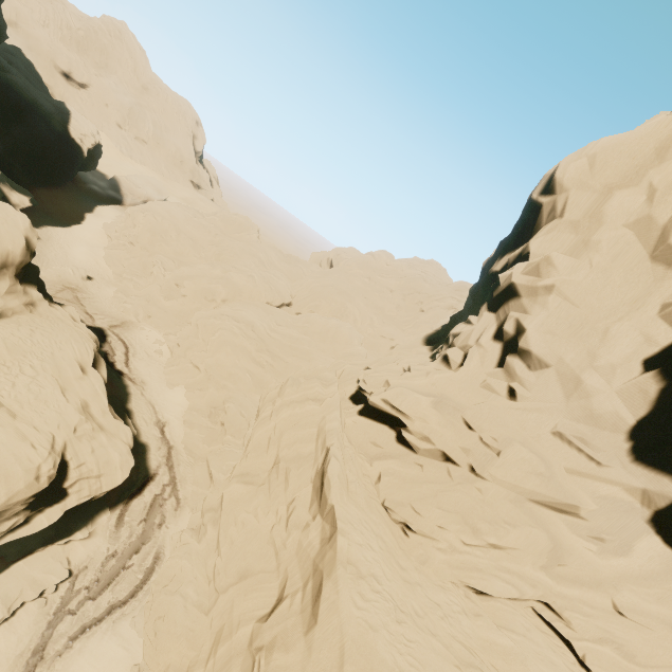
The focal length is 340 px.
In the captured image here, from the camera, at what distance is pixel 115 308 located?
136 feet

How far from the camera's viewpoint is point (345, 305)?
45756 mm

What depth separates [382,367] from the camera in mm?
17260

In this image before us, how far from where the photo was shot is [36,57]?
246 feet

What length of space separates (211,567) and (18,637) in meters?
12.0

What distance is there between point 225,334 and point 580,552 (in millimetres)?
31602

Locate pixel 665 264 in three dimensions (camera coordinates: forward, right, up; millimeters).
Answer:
(10617, 10322, 2256)

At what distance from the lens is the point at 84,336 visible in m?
25.5

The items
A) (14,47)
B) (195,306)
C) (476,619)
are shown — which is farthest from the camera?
(14,47)

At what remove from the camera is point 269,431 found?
54.2 ft

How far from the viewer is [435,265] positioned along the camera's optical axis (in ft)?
212

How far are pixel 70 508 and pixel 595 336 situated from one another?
2670cm

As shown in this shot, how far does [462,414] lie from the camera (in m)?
13.7

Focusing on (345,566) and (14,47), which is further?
(14,47)

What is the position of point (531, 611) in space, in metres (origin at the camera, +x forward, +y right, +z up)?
(13.14, 7.61, -10.70)

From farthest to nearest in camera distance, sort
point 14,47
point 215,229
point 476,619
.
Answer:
1. point 14,47
2. point 215,229
3. point 476,619

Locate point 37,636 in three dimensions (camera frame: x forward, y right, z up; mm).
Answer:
(17694, -15608, -15715)

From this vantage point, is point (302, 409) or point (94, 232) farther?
point (94, 232)

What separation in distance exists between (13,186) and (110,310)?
2129 cm

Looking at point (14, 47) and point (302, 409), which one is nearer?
point (302, 409)

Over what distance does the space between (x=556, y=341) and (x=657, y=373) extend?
286cm

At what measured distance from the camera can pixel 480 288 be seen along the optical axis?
17.9m

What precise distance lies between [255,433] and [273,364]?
18568 mm
